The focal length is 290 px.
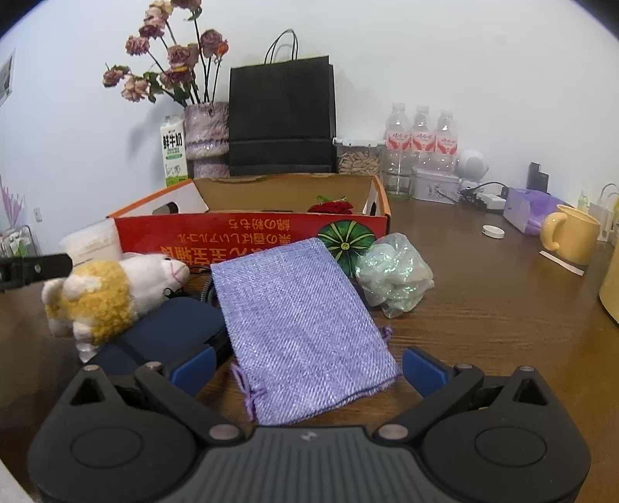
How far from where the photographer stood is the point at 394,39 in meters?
0.518

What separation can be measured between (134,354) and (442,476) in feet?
0.558

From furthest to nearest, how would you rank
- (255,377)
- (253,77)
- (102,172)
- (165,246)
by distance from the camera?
(102,172) > (253,77) > (165,246) > (255,377)

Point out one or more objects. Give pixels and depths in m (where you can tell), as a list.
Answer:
- dark blue case [163, 337]: 0.163 m
- shiny crumpled bag [395, 273]: 0.208 m
- purple cloth pouch [302, 329]: 0.186 m
- coiled cable [206, 288]

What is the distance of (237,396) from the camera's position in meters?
0.165

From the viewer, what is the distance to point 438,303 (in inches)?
9.75

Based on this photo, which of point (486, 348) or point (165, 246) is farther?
point (165, 246)

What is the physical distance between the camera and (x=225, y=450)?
49 millimetres

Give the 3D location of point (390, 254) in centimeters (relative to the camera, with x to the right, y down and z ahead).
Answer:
(6.2, -1.9, 21.7)

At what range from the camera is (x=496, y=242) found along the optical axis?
382 mm

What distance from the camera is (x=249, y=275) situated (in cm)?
21.9

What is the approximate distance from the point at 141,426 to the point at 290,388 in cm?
11.1

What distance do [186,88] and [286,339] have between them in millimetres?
708

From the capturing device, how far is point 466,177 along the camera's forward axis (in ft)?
1.999

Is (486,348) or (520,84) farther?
(520,84)

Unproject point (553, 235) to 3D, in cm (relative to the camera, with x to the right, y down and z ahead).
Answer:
(38.3, -6.9, 33.0)

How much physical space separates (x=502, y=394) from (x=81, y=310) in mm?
226

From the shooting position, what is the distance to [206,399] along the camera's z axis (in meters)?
0.161
